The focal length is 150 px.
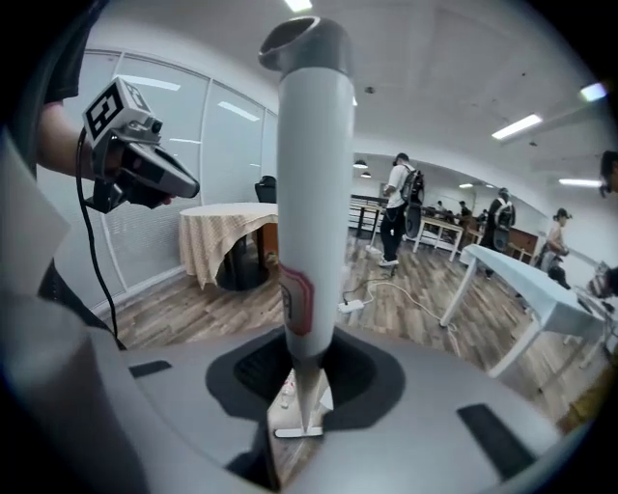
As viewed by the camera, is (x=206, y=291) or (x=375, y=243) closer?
(x=206, y=291)

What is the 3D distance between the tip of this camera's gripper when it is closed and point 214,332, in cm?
107.3

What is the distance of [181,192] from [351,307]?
125.4 centimetres

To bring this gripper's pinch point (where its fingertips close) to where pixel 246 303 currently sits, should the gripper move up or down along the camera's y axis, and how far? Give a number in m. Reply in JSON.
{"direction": "down", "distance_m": 0.388}

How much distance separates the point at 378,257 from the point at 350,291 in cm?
117.2

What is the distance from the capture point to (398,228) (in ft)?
5.894

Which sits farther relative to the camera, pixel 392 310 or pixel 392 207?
pixel 392 207

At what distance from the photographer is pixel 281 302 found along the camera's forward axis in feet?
3.892

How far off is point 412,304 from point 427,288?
1.578 ft

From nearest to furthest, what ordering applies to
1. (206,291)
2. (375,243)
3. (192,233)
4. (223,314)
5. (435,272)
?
(192,233) < (223,314) < (206,291) < (435,272) < (375,243)

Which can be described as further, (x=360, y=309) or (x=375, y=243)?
(x=375, y=243)

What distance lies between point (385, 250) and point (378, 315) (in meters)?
1.114

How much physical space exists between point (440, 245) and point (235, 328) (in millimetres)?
4744

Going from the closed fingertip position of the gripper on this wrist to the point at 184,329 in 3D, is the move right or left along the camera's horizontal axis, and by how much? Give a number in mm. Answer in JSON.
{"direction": "left", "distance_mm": 876}

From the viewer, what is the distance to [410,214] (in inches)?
61.16

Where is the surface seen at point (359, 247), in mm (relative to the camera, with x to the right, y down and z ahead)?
(891, -55, 2614)

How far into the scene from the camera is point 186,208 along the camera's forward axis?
1.299 m

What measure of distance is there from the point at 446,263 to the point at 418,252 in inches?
24.74

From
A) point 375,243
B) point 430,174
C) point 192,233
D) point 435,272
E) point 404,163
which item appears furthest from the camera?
point 430,174

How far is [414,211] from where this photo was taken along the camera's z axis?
1555 millimetres

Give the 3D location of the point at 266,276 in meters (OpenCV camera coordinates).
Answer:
(-0.476, 0.278, 1.505)

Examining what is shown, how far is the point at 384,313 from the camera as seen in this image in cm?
113.3

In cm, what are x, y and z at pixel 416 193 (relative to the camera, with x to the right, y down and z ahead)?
(128.7, -70.0, 148.8)

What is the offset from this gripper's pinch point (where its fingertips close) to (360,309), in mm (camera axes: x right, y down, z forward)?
(433, 458, 1071)

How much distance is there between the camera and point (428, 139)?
2446 millimetres

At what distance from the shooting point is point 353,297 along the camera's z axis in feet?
4.307

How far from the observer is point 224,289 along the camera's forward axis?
48.19 inches
